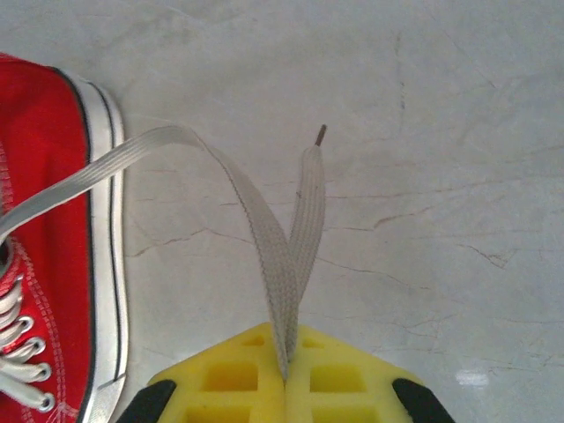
- Is the surface at [485, 133] more remote from the camera than the surface at [149, 69]?
- no
- Is the surface at [257, 85] more remote from the camera than the surface at [527, 237]?
- yes
- Find the distance between the surface at [527, 237] and the sneaker @ [45, 204]. (Unit: cm) Tell me briefly.
- The surface at [527, 237] and the sneaker @ [45, 204] are 22.6 cm apart.
- What's the z-distance of the sneaker @ [45, 204] from the camera? (Unit: cm) Tell me briefly.
- The sneaker @ [45, 204] is at a depth of 17.1 cm.
- How far is the surface at [257, 85] from the surface at [538, 283]? (Unit: cm) Tell me briefly.
- Measured point to point, the surface at [257, 85] and the surface at [538, 283] are 16.1 cm apart.
